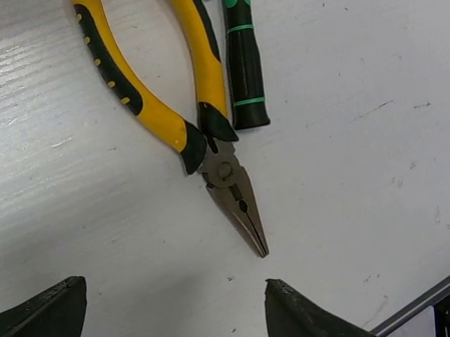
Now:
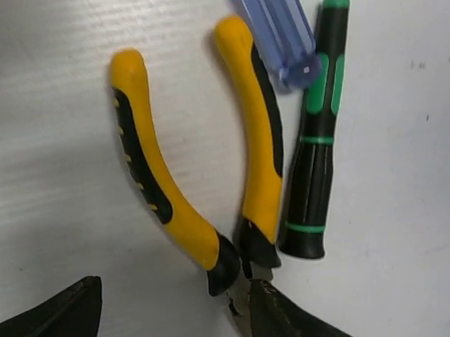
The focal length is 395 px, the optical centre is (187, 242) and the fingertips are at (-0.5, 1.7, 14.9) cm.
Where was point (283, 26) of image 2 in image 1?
out of view
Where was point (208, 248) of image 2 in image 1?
[177, 129]
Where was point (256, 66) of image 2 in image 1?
out of view
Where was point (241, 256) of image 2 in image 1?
[204, 133]
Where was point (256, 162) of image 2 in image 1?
[197, 52]
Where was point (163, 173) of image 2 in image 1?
[128, 70]
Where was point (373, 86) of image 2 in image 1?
out of view
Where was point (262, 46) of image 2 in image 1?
out of view
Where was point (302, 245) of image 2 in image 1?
[249, 115]
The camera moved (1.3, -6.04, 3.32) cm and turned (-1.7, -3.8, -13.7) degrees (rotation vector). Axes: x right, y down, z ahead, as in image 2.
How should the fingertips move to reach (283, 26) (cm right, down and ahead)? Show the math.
Same point in image 1: out of view, so can't triangulate
Estimated depth ≈ 13.3 cm
Right of the camera = (x − centre x) × depth / focal length = (283 − 187) × 13.3 / 395 = 3.2 cm
Down from the camera = (y − centre y) × depth / focal length = (26 − 242) × 13.3 / 395 = -7.3 cm
Offset = (right, down, depth) − fingertips = (3.2, -7.3, 13.3) − (-0.5, 1.7, 14.9) = (3.7, -9.0, -1.6) cm
Between the fingers? no
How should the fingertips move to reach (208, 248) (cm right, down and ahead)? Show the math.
Same point in image 1: (177, 129)
Lens distortion: small
Without the rotation = (177, 129) rotated by (1.7, 3.8, 13.7) degrees = (232, 120)
Shift in y = 120 − 248 = -128 px
Pixels from centre = 120 − 242 = -122 px
Depth = (focal length × move down − pixels from centre × move ahead) / shift = (395 × (-6.04) − (-122) × 3.32) / (-128) = (-2385.8 − (-405.04)) / (-128) = -1980.76 / (-128) = 15.5 cm
Right of the camera = (x − centre x) × depth / focal length = (208 − 187) × 15.5 / 395 = 0.8 cm
Down from the camera = (y − centre y) × depth / focal length = (248 − 242) × 15.5 / 395 = 0.2 cm
Offset = (right, down, depth) − fingertips = (0.8, 0.2, 15.5) − (-0.5, 1.7, 14.9) = (1.3, -1.5, 0.6) cm
Between the fingers? maybe
